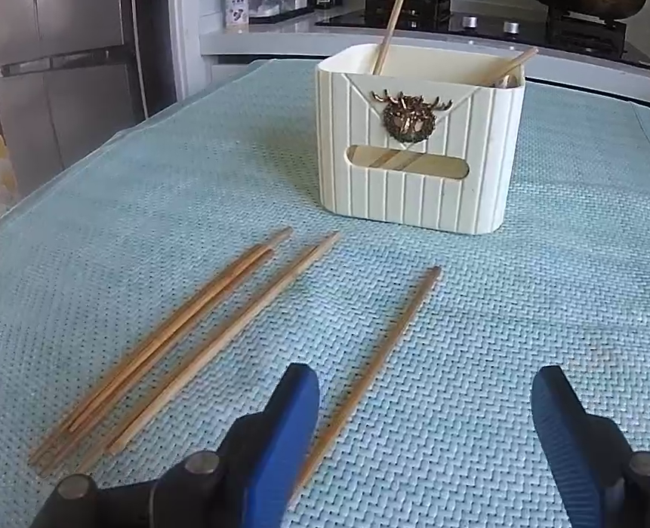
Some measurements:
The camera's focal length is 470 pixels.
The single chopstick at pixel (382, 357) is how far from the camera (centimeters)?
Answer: ~26.5 centimeters
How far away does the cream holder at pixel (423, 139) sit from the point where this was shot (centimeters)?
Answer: ~32.8 centimeters
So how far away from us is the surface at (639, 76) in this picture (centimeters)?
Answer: ~63.9 centimeters
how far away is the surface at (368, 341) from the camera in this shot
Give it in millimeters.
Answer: ~282 millimeters
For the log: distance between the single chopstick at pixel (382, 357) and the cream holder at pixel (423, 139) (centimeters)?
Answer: ~16.4 centimeters
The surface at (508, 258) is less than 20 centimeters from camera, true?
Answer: no
